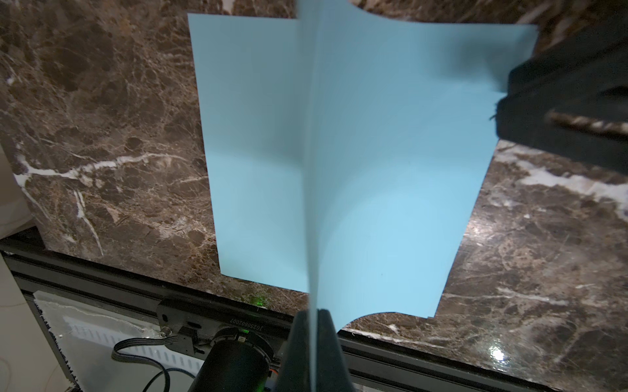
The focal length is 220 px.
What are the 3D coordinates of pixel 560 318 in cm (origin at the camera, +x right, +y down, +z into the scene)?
(18.4, 8.4, 16.1)

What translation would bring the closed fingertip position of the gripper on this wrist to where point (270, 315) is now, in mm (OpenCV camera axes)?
(-40, 60, 122)

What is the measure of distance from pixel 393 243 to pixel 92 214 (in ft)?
0.91

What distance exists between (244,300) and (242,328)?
25 mm

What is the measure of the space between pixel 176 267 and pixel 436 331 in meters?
0.25

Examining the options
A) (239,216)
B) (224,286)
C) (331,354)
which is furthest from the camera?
(224,286)

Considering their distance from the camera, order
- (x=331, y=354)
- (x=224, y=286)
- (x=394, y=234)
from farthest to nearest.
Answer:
(x=224, y=286)
(x=394, y=234)
(x=331, y=354)

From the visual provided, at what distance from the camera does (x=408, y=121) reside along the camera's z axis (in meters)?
0.13

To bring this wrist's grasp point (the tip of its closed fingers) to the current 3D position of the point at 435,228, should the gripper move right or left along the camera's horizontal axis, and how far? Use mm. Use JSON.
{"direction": "right", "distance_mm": 86}

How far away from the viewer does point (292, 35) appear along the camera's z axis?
12.7 centimetres

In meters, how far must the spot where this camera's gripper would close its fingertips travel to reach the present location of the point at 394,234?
0.09

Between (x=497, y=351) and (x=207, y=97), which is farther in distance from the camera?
(x=497, y=351)

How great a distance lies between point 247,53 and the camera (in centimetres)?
13.5

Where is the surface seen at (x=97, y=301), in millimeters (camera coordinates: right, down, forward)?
(-256, 118, 261)

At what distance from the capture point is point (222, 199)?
0.580ft

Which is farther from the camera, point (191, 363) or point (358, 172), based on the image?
point (191, 363)

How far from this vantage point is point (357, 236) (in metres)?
0.17

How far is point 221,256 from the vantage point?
199 millimetres

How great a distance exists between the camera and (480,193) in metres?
0.14

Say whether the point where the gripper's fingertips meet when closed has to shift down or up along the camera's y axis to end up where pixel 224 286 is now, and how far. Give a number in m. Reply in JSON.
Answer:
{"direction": "down", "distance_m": 0.032}

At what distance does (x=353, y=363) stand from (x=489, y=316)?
0.423 ft

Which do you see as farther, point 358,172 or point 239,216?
point 239,216

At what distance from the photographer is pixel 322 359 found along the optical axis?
67 mm

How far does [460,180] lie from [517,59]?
0.06 meters

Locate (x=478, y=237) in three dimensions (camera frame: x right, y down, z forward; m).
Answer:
(0.114, 0.027, 0.151)

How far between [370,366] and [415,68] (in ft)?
0.80

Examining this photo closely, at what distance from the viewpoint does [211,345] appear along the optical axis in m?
0.21
